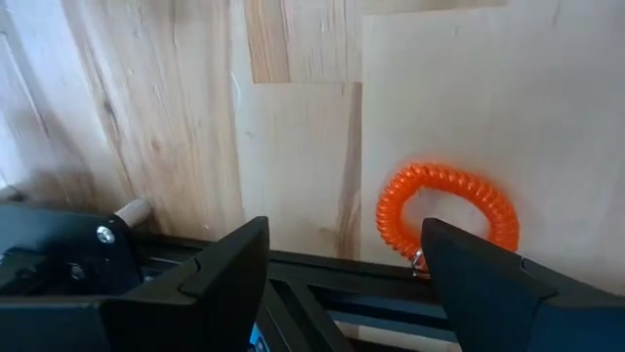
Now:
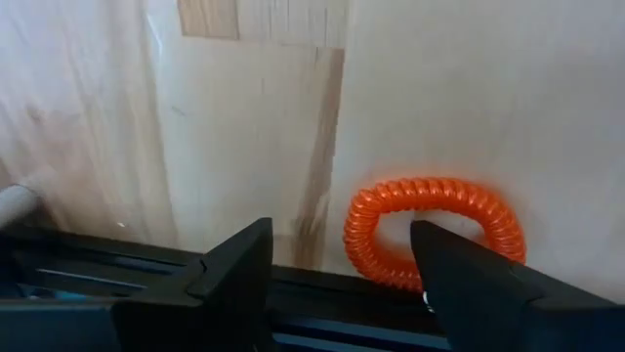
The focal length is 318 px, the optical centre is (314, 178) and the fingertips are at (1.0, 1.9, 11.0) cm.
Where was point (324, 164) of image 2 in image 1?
[355, 169]
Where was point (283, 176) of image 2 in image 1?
[325, 181]
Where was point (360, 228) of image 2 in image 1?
[388, 211]
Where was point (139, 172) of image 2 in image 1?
[221, 184]
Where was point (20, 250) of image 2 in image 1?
[141, 245]
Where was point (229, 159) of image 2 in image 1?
[285, 170]
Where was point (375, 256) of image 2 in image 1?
[403, 236]
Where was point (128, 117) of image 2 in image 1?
[216, 143]
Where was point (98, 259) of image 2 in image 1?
[189, 252]
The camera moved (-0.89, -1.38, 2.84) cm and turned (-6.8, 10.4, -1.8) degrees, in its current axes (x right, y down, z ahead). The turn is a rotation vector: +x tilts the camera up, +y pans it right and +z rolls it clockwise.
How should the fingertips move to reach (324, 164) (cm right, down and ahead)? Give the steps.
Same point in image 1: (355, 169)
Lens distortion: small
Corrected for the turn = (355, 169) rotated by (6.8, -10.4, 1.8) degrees = (298, 131)
Shift in y = 131 - 164 = -33 px
Pixels from centre = 131 - 178 = -47 px
Depth = (focal length · move down - pixels from centre · move ahead) / shift = (318 · (-1.38) - (-47) · 2.84) / (-33) = (-438.84 - (-133.48)) / (-33) = -305.36 / (-33) = 9.3 cm
Right of the camera = (x - centre x) · depth / focal length = (324 - 314) · 9.3 / 318 = 0.3 cm
Down from the camera = (y - centre y) · depth / focal length = (164 - 178) · 9.3 / 318 = -0.4 cm
Offset = (right, down, depth) - fingertips = (0.3, -0.4, 9.3) - (1.0, 1.9, 11.0) = (-0.7, -2.3, -1.7) cm
Between the fingers? no
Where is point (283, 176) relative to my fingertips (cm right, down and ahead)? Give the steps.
Same point in image 1: (325, 181)
Lens distortion: small
Corrected for the turn = (325, 181) rotated by (6.8, -10.4, 1.8) degrees = (267, 142)
Shift in y = 142 - 176 = -34 px
Pixels from centre = 142 - 178 = -36 px
Depth = (focal length · move down - pixels from centre · move ahead) / shift = (318 · (-1.38) - (-36) · 2.84) / (-34) = (-438.84 - (-102.24)) / (-34) = -336.6 / (-34) = 9.9 cm
Right of the camera = (x - centre x) · depth / focal length = (283 - 314) · 9.9 / 318 = -1.0 cm
Down from the camera = (y - centre y) · depth / focal length = (176 - 178) · 9.9 / 318 = -0.1 cm
Offset = (right, down, depth) - fingertips = (-1.0, -0.1, 9.9) - (1.0, 1.9, 11.0) = (-2.0, -2.0, -1.1) cm
Between the fingers? no
